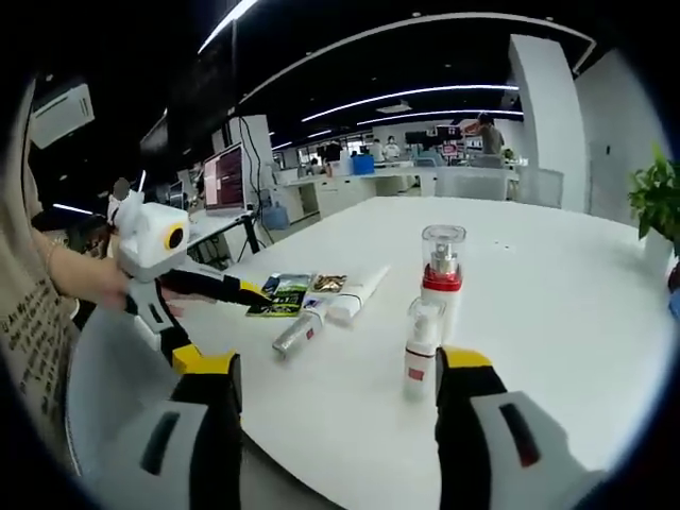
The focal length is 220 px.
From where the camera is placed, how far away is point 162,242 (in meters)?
0.157

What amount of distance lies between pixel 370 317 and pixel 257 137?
5192 mm

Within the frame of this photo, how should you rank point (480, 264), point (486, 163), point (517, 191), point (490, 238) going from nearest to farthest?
point (480, 264)
point (490, 238)
point (517, 191)
point (486, 163)

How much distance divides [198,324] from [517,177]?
206.5 centimetres

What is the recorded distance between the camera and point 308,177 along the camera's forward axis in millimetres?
3694

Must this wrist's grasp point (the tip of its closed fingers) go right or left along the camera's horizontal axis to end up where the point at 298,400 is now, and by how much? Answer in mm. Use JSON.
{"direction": "left", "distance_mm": 58}

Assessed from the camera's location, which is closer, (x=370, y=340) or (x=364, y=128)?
(x=370, y=340)

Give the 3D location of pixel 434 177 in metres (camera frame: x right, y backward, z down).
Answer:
(1.016, -2.118, -0.813)

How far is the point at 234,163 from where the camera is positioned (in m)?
0.647

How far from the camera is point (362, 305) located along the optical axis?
0.371 metres

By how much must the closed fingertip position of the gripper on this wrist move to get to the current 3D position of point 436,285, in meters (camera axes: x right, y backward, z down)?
(0.074, -0.052, -0.029)

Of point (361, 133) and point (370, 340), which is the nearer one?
point (370, 340)

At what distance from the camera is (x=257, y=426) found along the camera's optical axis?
18.3 centimetres

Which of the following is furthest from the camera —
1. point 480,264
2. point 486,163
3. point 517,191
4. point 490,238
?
point 486,163

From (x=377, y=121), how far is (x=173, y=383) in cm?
613.1

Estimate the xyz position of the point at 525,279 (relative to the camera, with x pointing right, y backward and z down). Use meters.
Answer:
(0.364, -0.319, 0.050)

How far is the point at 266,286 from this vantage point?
48.5 centimetres

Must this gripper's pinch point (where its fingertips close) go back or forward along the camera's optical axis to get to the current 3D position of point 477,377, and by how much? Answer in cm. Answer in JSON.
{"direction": "back", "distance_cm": 5.8}

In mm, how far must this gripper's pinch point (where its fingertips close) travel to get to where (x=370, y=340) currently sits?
181

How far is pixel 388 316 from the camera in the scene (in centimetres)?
33.4

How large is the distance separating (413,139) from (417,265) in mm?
5292

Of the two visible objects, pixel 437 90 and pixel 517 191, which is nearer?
pixel 517 191

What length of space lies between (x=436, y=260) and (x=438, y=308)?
4.5cm

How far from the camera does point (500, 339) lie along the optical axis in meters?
0.228

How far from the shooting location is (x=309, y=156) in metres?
5.215

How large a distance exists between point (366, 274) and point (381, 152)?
534.1 centimetres

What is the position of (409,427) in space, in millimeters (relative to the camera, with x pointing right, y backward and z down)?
(71, -164, 172)
